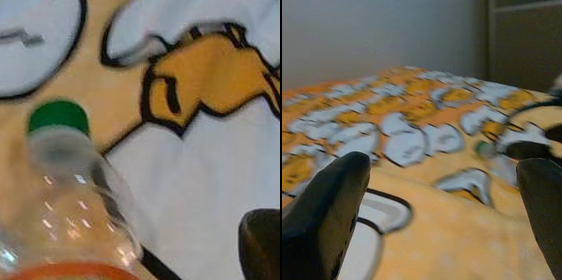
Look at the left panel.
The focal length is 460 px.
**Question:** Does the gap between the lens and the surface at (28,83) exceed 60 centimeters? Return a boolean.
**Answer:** false

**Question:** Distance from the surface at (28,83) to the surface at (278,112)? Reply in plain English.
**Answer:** The surface at (278,112) and the surface at (28,83) are 12.5 centimeters apart.

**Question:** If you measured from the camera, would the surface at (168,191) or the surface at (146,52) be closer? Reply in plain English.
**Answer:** Comparing the surface at (168,191) and the surface at (146,52), the smaller distance from the camera belongs to the surface at (168,191).

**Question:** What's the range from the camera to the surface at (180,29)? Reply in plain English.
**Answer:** Along the camera's viewing axis, the surface at (180,29) is 28.5 centimeters out.

